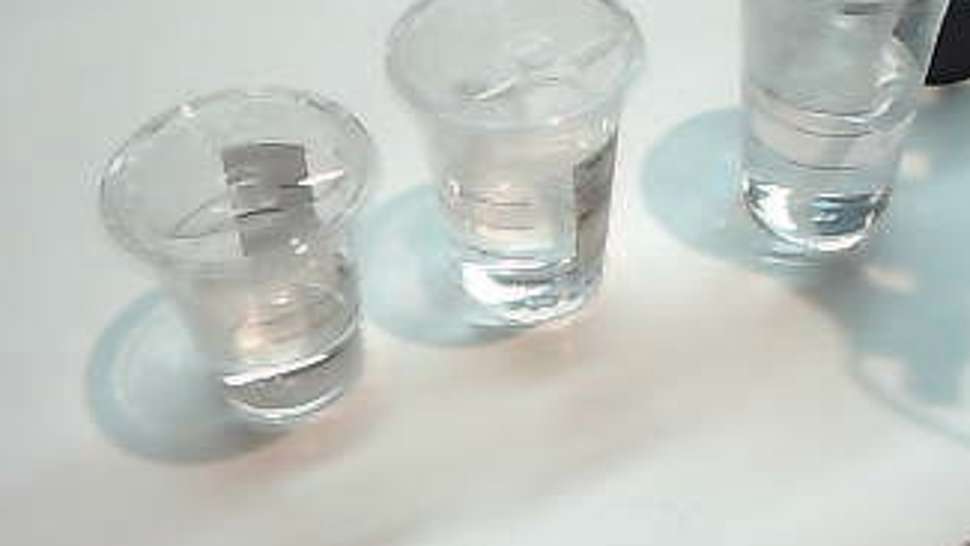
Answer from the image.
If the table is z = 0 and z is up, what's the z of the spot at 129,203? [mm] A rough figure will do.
108 mm
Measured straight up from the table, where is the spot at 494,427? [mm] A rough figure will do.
0 mm
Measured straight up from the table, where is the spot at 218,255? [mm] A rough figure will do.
105 mm
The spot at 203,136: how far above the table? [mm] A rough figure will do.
109 mm
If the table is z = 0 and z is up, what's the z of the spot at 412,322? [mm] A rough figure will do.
0 mm
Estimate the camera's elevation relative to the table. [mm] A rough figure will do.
435 mm
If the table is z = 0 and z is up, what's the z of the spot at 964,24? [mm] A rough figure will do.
33 mm
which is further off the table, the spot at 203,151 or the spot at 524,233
The spot at 203,151
